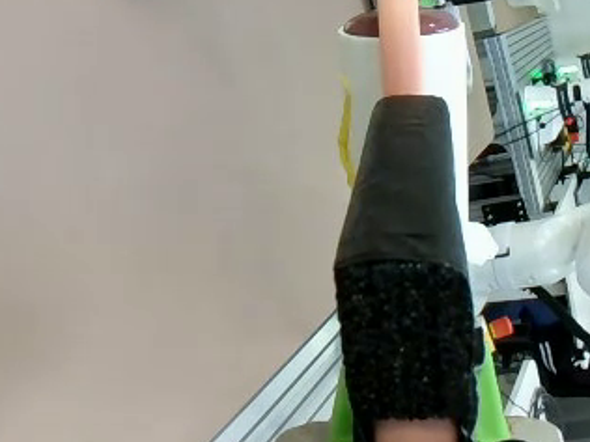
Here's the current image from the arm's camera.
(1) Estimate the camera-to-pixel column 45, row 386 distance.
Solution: 37.3 centimeters
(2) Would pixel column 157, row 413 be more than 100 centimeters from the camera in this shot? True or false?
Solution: False
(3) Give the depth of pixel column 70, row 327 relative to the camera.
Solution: 39.5 centimeters
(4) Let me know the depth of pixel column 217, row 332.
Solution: 51.2 centimeters
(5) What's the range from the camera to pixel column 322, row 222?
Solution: 65.7 centimeters
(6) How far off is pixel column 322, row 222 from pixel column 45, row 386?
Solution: 34.6 centimeters
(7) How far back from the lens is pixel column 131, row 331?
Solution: 43.8 centimeters
